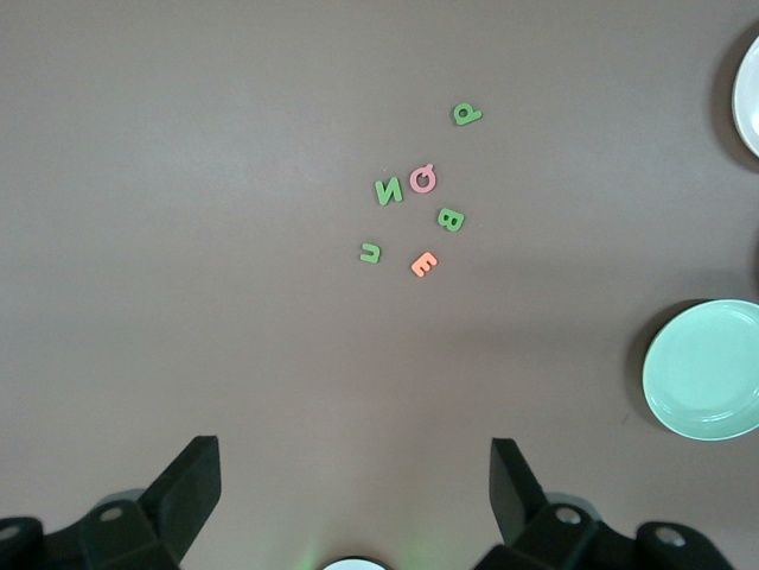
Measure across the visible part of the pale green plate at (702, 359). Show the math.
Physical size ≈ 18.8 cm
Edges: (700, 304), (700, 438)
Apparent size = 438 - 304 = 134 px
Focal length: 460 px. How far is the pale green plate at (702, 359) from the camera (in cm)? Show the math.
Depth = focal length * physical size / apparent size = 460 * 18.8 / 134 = 64.5 cm
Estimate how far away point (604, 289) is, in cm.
62.3
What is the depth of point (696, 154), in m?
0.587
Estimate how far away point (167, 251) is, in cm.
63.7
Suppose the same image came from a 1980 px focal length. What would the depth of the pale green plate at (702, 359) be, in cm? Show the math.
Depth = focal length * physical size / apparent size = 1980 * 18.8 / 134 = 277.8 cm
